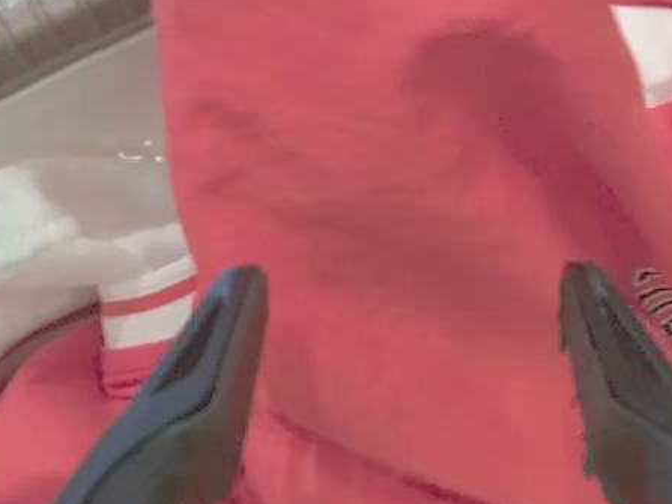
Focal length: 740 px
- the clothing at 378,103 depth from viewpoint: 10 centimetres
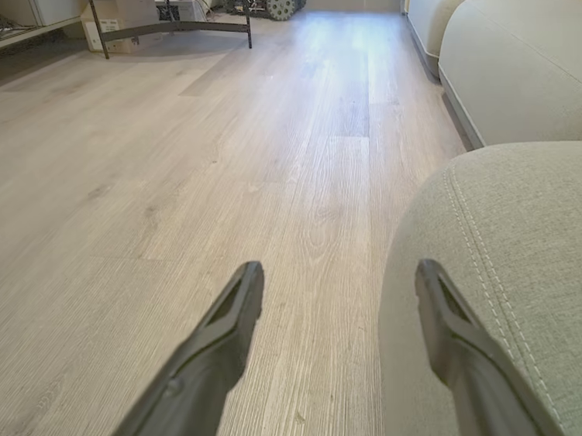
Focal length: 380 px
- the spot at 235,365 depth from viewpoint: 10 centimetres
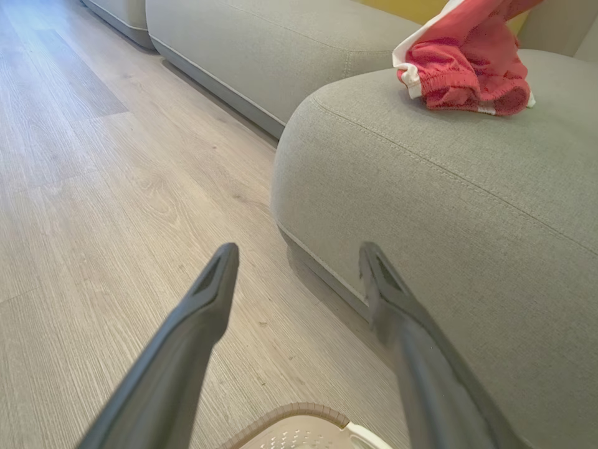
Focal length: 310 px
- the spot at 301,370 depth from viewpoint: 49 centimetres
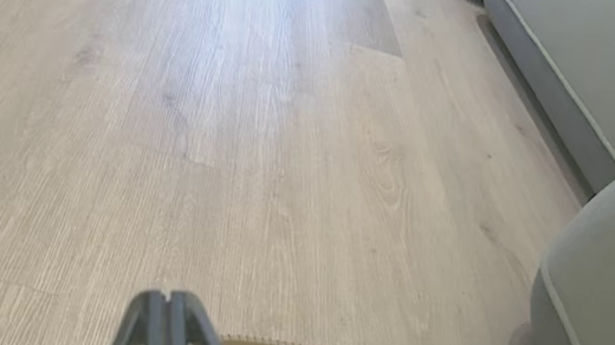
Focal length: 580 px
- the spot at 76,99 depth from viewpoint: 89 centimetres
